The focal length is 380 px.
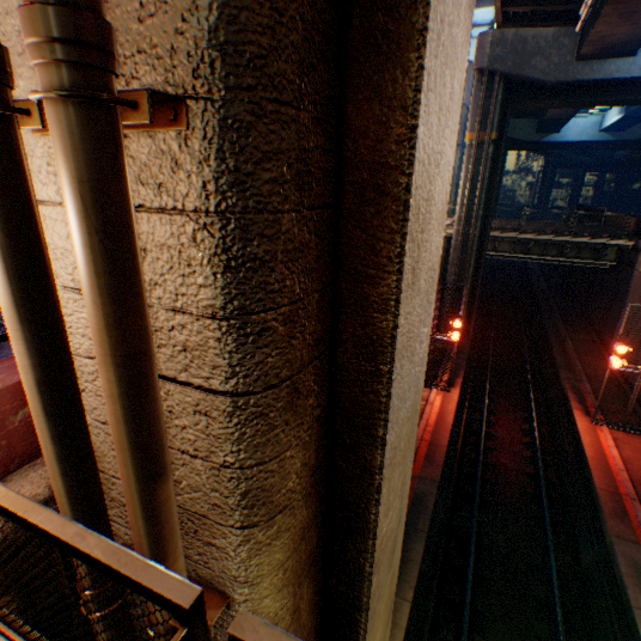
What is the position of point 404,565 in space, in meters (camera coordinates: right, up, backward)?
(2.05, -5.96, -9.12)

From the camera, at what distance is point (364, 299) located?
2.16m

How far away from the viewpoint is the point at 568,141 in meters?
38.6

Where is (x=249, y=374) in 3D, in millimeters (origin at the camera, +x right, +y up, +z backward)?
(-319, -248, -1714)

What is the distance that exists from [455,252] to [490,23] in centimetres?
4574

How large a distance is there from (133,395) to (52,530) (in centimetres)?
56

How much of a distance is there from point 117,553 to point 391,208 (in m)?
1.85

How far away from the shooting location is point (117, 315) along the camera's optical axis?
52.7 inches

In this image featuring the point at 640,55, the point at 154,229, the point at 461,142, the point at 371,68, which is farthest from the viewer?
the point at 461,142

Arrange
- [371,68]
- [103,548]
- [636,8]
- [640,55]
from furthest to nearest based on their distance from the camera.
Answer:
[640,55] > [636,8] > [371,68] > [103,548]

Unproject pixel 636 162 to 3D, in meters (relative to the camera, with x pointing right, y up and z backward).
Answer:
(56.27, 28.05, -68.75)

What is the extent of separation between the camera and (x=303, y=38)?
1502mm

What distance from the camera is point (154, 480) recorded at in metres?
1.60

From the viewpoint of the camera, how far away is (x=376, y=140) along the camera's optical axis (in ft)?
6.20

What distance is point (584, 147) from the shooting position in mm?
39327

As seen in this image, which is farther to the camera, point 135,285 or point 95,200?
point 135,285

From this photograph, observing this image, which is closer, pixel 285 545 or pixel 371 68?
pixel 371 68

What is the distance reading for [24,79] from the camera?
1.65 m

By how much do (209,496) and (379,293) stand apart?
1.42 m

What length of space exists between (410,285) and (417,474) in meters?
11.4

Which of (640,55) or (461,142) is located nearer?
(640,55)

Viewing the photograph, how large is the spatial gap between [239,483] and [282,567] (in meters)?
0.77

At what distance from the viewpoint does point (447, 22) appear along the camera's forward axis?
2.03 metres
